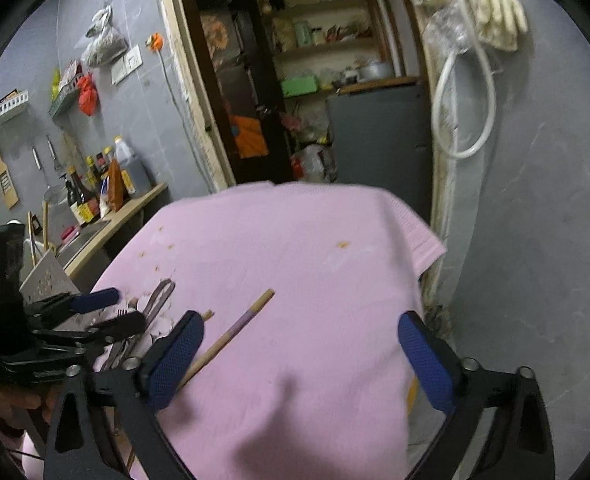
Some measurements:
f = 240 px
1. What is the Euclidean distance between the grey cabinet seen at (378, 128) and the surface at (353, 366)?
around 94.1 cm
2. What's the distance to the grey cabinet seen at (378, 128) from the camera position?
around 85.6 cm
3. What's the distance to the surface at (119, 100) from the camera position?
around 58.9 cm
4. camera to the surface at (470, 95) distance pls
around 39.4 cm
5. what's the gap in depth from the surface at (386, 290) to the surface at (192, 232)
around 16.2 cm
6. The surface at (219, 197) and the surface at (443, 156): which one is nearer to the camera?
the surface at (219, 197)
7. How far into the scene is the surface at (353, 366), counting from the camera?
around 14.9 cm
